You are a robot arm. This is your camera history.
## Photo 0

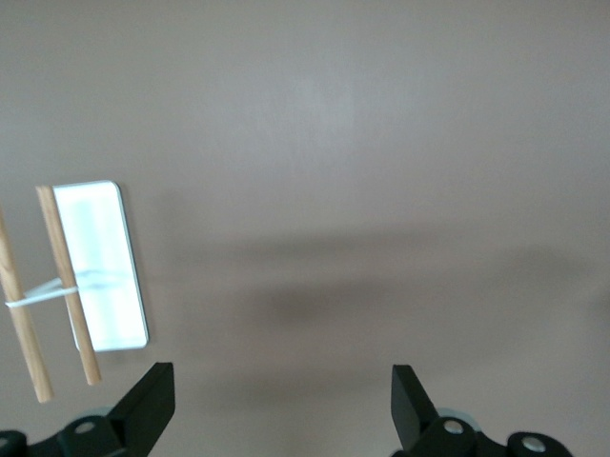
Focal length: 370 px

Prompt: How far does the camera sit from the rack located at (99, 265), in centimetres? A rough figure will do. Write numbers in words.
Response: fifty-one centimetres

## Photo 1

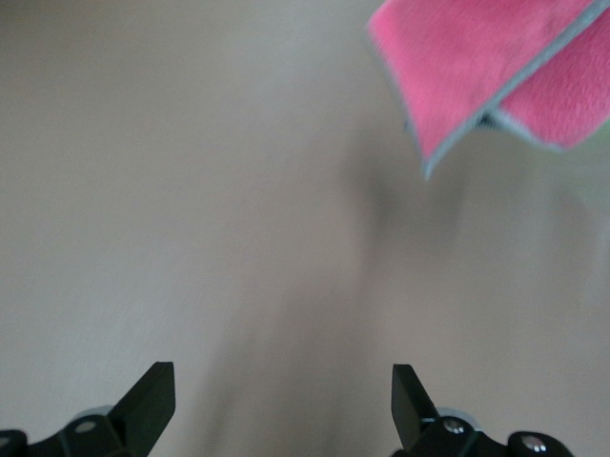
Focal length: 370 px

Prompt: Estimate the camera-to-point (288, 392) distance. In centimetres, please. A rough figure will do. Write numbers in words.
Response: thirty-three centimetres

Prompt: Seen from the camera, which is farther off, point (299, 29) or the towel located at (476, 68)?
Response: point (299, 29)

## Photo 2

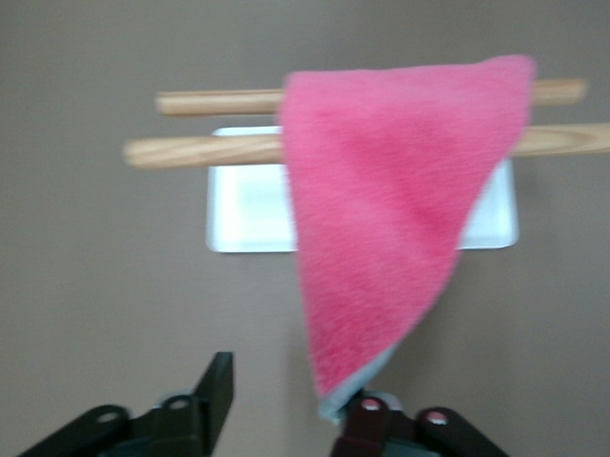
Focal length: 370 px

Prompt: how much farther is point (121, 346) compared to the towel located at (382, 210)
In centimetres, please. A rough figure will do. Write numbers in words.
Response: fifteen centimetres

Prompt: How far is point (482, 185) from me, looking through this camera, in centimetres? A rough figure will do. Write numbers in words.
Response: fifteen centimetres

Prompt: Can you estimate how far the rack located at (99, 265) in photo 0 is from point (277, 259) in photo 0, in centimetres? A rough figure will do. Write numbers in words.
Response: twenty-five centimetres

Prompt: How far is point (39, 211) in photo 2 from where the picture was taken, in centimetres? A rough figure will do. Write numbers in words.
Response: thirty-one centimetres

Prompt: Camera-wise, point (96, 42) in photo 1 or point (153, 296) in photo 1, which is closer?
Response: point (153, 296) in photo 1

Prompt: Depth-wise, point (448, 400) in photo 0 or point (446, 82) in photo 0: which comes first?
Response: point (446, 82) in photo 0

